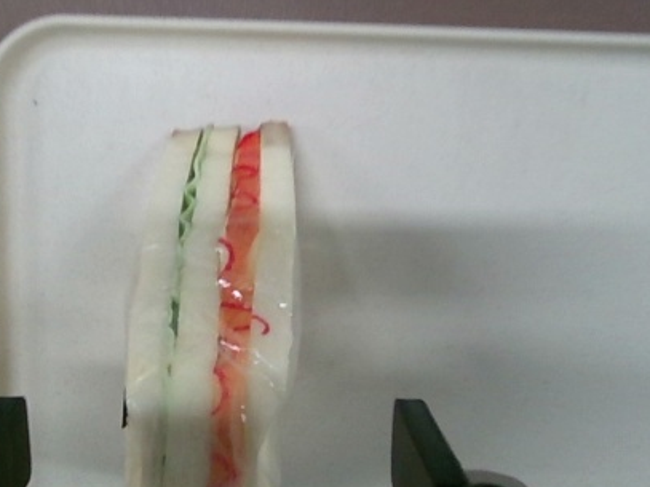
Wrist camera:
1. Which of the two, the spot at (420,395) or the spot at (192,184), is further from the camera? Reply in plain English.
The farther one is the spot at (420,395).
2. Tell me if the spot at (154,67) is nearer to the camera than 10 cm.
No.
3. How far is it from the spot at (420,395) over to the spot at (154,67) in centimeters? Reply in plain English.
Roughly 17.1 cm in a straight line.
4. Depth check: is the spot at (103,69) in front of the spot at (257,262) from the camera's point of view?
No.
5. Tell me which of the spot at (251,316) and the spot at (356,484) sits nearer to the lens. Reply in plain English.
Looks like the spot at (251,316).
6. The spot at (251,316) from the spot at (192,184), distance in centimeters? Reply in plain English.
Around 6.0 cm, point to point.
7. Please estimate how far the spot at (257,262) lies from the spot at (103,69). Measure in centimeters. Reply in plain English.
That's roughly 10.4 cm.
